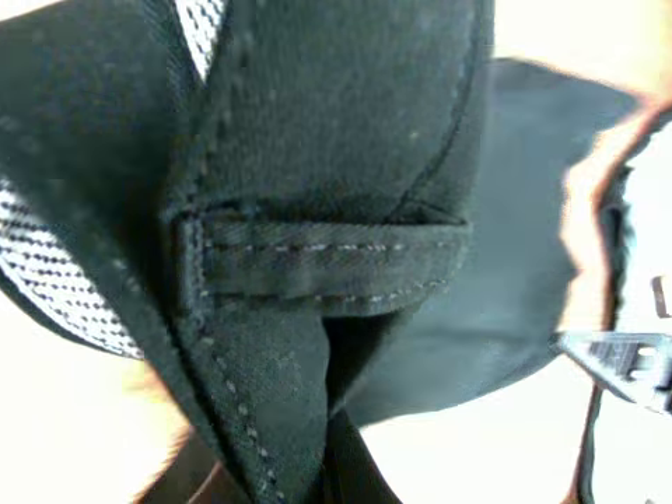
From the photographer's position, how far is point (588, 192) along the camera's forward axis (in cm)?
48.7

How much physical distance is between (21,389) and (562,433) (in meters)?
0.561

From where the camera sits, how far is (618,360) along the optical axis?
40.1cm

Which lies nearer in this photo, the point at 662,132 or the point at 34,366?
the point at 34,366

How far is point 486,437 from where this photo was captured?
46.2 centimetres

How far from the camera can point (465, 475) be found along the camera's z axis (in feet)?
1.487

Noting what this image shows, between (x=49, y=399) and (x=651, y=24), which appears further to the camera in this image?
(x=651, y=24)

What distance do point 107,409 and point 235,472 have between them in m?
0.219

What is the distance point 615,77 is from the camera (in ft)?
1.566

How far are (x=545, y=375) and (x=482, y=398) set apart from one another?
10.5 centimetres

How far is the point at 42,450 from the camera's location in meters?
0.224

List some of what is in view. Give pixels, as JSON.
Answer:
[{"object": "bunched waistband", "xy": [329, 168]}]

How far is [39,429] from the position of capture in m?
0.222

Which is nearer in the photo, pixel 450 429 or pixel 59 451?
pixel 59 451

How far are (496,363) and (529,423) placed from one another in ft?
0.373

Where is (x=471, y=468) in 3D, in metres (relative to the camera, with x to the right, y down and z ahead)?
(0.132, 0.213, 0.455)

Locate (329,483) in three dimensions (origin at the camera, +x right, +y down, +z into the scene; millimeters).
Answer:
(-1, 32, 62)

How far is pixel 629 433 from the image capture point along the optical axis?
566 millimetres
